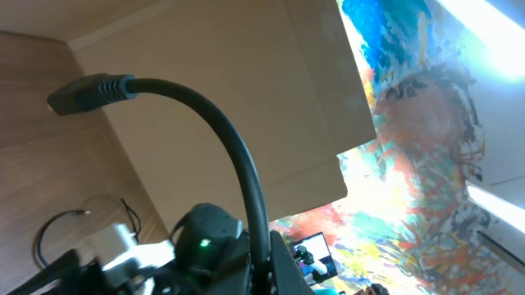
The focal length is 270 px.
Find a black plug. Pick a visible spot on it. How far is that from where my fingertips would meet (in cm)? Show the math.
Where the fingertips would meet: pixel (260, 242), depth ≈ 9.5 cm
Black plug: pixel (95, 90), depth ≈ 13.0 cm
Forward = object depth - fingertip depth = 13.0 - 9.5 = 3.5 cm
Right of the fingertips ≈ -8.2 cm
Down from the fingertips ≈ -6.2 cm
Total distance = √(forward² + right² + down²) = √(3.5² + (-8.2)² + (-6.2)²) = 10.9 cm
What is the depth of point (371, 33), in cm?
210.9
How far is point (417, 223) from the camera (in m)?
2.47
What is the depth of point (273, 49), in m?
0.77
